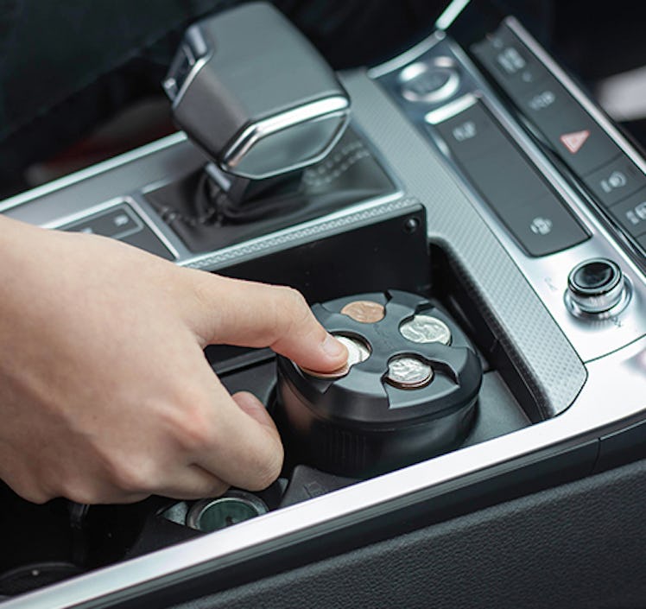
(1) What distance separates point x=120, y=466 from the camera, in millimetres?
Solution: Roughly 565 millimetres
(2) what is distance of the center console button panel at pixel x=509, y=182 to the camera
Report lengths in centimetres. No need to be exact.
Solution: Roughly 70 centimetres
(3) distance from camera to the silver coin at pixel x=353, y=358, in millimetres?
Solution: Roughly 607 millimetres
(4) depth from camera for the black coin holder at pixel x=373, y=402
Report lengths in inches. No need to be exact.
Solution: Roughly 23 inches
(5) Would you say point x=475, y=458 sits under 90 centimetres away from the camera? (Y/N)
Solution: Y
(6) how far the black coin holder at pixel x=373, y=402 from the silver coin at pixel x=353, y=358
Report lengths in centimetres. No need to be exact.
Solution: Roughly 3 centimetres
